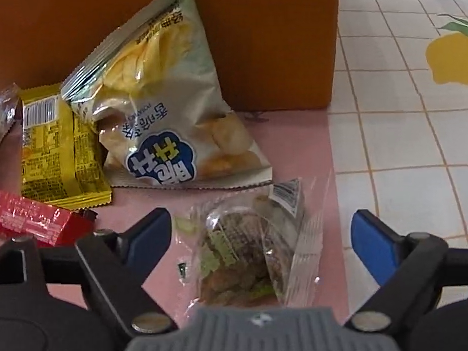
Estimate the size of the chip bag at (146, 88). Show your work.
Actual size ≈ 9.6 cm
Edge pixels: (119, 27), (191, 187)
Size in the image = √((191 - 119)² + (187 - 27)²) = 175 px
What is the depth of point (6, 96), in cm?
22.7
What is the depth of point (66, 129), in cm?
20.7
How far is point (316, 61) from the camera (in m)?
0.22
